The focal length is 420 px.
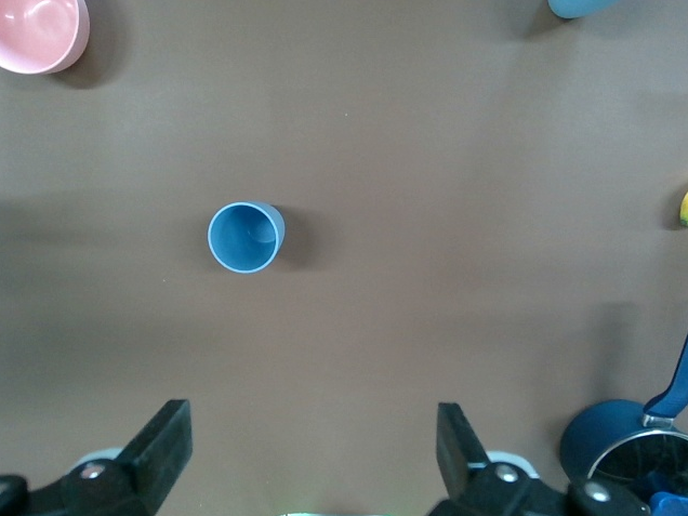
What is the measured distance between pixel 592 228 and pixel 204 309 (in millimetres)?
537

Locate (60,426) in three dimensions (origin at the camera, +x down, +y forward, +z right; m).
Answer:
(0.261, 0.642, -0.440)

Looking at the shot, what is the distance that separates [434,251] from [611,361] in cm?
30.1

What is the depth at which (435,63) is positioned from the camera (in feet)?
1.676

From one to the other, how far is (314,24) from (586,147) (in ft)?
1.223

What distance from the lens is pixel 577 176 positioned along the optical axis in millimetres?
532

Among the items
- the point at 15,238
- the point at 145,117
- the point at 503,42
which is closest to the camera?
the point at 503,42

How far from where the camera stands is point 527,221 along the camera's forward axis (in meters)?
0.547

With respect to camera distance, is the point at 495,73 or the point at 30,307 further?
the point at 30,307

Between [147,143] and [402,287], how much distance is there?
388mm

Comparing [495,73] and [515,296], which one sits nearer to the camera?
[495,73]

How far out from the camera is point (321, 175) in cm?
54.5

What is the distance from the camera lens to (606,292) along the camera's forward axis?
563mm

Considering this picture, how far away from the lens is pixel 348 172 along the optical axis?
543mm

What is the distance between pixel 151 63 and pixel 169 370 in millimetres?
421

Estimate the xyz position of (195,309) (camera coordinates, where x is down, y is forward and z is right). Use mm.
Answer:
(74, 592, -211)

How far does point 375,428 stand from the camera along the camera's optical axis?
0.620 m

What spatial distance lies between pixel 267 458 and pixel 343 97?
0.534 m

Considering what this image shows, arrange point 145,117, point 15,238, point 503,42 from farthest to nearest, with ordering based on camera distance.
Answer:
1. point 15,238
2. point 145,117
3. point 503,42

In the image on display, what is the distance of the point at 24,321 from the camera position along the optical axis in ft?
1.991

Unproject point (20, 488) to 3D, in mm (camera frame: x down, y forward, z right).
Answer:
(60, 109, -85)

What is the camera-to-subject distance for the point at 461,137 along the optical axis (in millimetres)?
528
